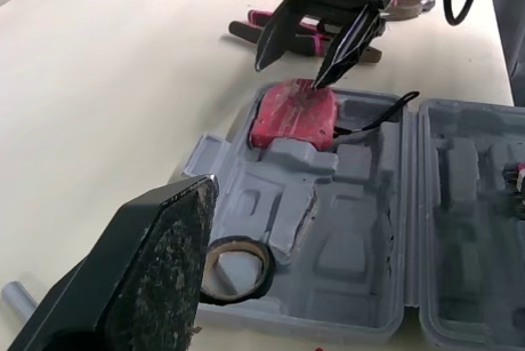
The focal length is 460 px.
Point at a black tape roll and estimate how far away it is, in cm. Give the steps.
Pixel: (227, 245)
Edges: (234, 303), (244, 236)
Apparent size = √((244 - 234)² + (303 - 236)²) = 68 px
Real size ≈ 3.5 cm
Distance = focal length · real size / apparent size = 460 · 3.5 / 68 = 23.7 cm
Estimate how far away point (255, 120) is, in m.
0.330
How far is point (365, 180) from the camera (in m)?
0.291
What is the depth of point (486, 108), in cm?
34.0
